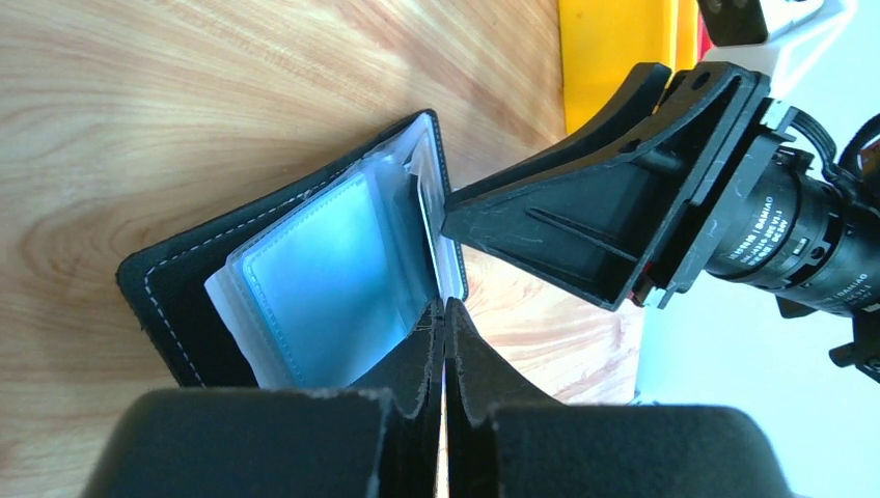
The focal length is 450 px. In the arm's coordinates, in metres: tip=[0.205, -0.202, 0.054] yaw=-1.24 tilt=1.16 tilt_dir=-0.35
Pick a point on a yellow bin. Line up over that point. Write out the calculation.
Yellow bin: pixel (619, 33)
Spot straight below the gripper: (393, 297)
Error right in the picture ≈ 0.201 m
Error up in the picture ≈ 0.151 m
Picture right, in the arm's axes = (cos(yaw), sin(yaw)) = (cos(-1.24), sin(-1.24)) = (0.325, -0.946)
Picture up, in the arm's axes = (-sin(yaw), cos(yaw)) = (0.946, 0.325)
Move = error right * picture right + error up * picture up = 0.201 * (0.325, -0.946) + 0.151 * (0.946, 0.325) = (0.208, -0.141) m
New position = tip + move = (0.205, -0.202) + (0.208, -0.141) = (0.413, -0.343) m
Length of the move = sqrt(0.208^2 + (-0.141)^2) = 0.251 m
Lined up before moving (within 0.02 m)? 0.251 >= 0.02, so no
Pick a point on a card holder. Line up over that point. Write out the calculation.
Card holder: pixel (163, 274)
Spot straight below the gripper: (393, 297)
Error right in the picture ≈ -0.069 m
Error up in the picture ≈ 0.015 m
Picture right, in the arm's axes = (cos(yaw), sin(yaw)) = (cos(-1.24), sin(-1.24)) = (0.325, -0.946)
Picture up, in the arm's axes = (-sin(yaw), cos(yaw)) = (0.946, 0.325)
Move = error right * picture right + error up * picture up = -0.069 * (0.325, -0.946) + 0.015 * (0.946, 0.325) = (-0.008, 0.070) m
New position = tip + move = (0.205, -0.202) + (-0.008, 0.070) = (0.197, -0.132) m
Length of the move = sqrt((-0.008)^2 + 0.070^2) = 0.070 m
Lined up before moving (within 0.02 m)? 0.070 >= 0.02, so no
